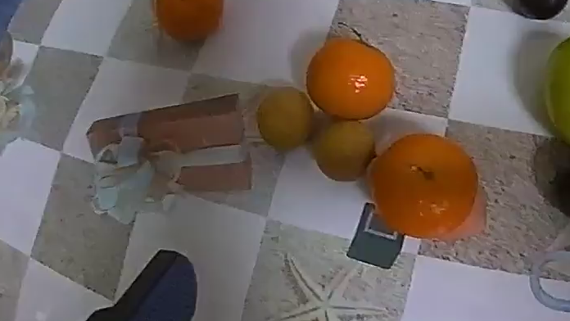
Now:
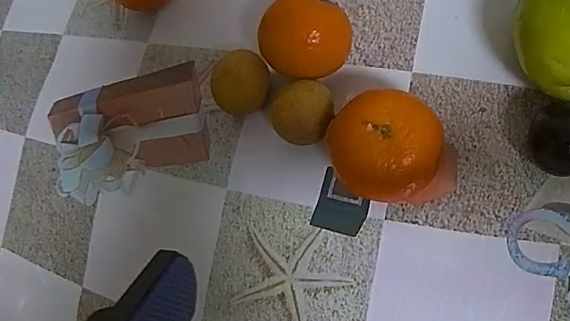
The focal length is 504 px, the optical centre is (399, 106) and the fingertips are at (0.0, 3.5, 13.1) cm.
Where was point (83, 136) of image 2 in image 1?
[123, 157]
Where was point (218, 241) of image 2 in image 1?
[255, 266]
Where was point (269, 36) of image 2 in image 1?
[318, 77]
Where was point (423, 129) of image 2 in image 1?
[458, 172]
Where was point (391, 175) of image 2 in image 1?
[428, 214]
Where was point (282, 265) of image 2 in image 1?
[318, 293]
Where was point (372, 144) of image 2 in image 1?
[413, 184]
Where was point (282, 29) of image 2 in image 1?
[331, 72]
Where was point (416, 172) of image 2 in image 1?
[451, 212]
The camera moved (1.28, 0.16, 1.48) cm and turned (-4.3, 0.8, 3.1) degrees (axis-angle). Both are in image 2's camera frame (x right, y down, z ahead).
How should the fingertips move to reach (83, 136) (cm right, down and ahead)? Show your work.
In image 1: (123, 157)
Lens distortion: too large to triangulate
Depth ≈ 21.2 cm
Right of the camera ≈ -15.5 cm
Down from the camera ≈ 1.4 cm
From the fingertips = (right, down, depth) − fingertips = (-15.5, 1.4, 21.2) − (0.0, 3.5, 13.1) = (-15.5, -2.1, 8.1) cm
Would closing now pinch that exact spot? no
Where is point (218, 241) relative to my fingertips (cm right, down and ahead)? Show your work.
In image 1: (255, 266)
Lens distortion: too large to triangulate
Depth ≈ 18.9 cm
Right of the camera ≈ -7.3 cm
Down from the camera ≈ 5.4 cm
From the fingertips = (right, down, depth) − fingertips = (-7.3, 5.4, 18.9) − (0.0, 3.5, 13.1) = (-7.3, 1.9, 5.8) cm
Would closing now pinch that exact spot? no
